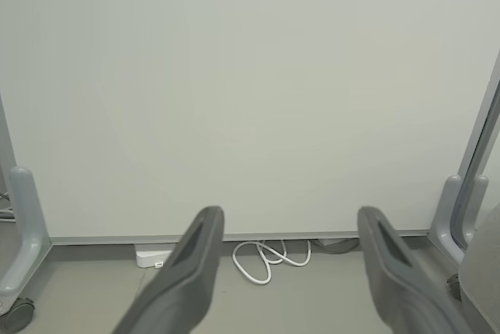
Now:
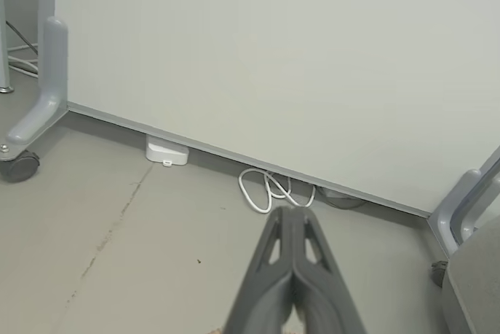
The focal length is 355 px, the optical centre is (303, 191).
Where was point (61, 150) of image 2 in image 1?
[54, 286]
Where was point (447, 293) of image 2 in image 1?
[468, 306]
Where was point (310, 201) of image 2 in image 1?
[308, 257]
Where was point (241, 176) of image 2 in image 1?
[235, 254]
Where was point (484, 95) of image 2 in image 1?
[433, 107]
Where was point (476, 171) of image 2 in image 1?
[455, 176]
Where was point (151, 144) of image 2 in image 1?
[140, 252]
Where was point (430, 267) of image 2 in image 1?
[446, 283]
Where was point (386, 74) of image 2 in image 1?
[335, 118]
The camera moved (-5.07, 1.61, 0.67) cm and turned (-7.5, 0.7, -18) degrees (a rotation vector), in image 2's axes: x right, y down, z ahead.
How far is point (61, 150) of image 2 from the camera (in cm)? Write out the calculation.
Same point in image 1: (54, 286)
Lens distortion: too large to triangulate
Depth ~ 72.7 cm
